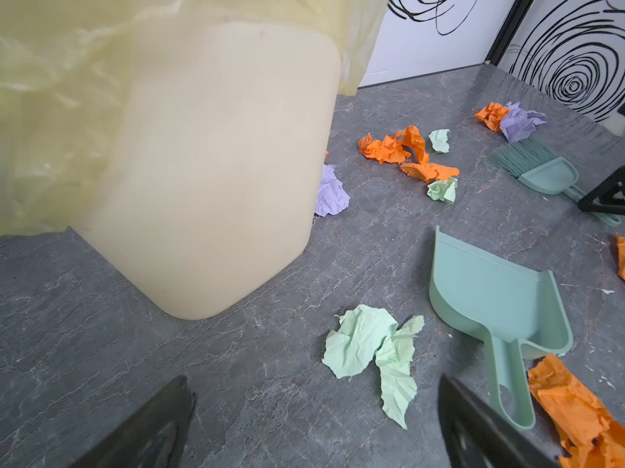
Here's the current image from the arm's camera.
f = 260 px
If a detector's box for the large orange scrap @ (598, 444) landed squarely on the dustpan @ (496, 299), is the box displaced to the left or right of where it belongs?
left
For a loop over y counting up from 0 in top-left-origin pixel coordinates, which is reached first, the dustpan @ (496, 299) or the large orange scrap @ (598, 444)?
the dustpan
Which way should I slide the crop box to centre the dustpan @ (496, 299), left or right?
right
